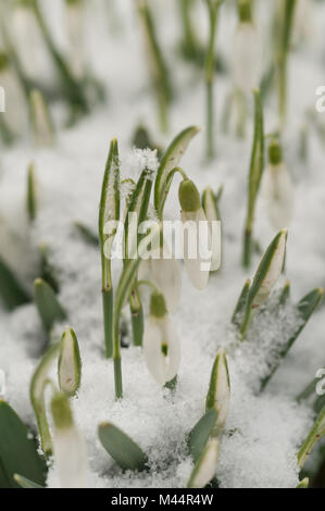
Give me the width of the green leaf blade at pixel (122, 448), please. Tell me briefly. Roughly 0.6 cm.
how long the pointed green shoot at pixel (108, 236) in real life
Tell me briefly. Approximately 5.4 cm.
